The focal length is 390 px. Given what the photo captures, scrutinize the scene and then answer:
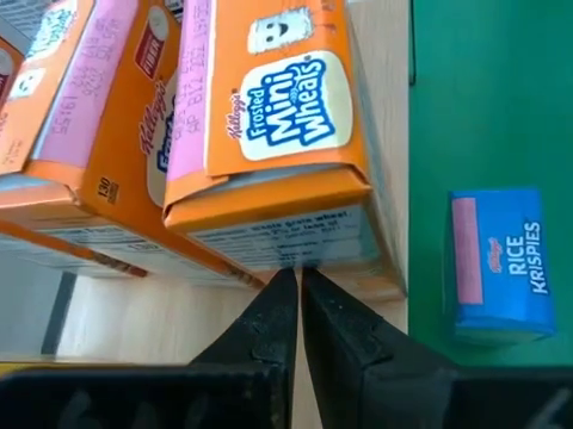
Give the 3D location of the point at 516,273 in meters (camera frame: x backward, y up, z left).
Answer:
(-0.182, -0.027, -0.105)

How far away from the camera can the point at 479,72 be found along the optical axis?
36.2 centimetres

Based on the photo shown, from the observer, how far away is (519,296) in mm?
178

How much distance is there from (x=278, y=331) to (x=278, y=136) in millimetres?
35

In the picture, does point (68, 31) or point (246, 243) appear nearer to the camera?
point (246, 243)

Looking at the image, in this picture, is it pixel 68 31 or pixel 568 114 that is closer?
pixel 68 31

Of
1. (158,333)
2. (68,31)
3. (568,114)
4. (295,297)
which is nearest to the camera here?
(295,297)

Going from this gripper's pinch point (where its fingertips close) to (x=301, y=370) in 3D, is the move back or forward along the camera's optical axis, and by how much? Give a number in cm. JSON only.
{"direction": "forward", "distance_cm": 6.6}

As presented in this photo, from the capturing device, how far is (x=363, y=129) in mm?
75

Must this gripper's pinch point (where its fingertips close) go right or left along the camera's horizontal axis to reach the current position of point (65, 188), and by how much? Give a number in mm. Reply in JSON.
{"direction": "left", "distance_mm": 57}

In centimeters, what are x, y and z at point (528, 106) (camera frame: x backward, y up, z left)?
(-33.7, 9.1, -20.3)

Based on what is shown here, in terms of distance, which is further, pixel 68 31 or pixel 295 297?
pixel 68 31

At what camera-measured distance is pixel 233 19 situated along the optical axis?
8.7 cm

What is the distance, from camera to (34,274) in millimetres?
1594

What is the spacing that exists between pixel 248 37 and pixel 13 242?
13.8 centimetres

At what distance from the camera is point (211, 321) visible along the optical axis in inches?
7.75

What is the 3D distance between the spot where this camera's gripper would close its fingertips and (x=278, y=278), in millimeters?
15

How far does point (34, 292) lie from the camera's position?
5.119 feet

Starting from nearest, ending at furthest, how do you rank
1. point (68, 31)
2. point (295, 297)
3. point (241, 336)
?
point (241, 336), point (295, 297), point (68, 31)

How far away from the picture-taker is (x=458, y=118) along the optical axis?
0.353 meters

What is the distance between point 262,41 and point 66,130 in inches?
2.10

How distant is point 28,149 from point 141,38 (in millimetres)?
45

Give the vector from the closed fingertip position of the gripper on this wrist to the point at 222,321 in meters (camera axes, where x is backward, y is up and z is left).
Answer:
(-0.085, -0.034, 0.036)

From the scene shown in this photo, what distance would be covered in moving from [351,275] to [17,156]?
3.80 inches

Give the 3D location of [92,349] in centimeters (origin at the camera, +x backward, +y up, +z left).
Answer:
(-21.4, -7.8, 11.2)

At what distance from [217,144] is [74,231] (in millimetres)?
65

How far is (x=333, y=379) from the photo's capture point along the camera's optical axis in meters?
0.074
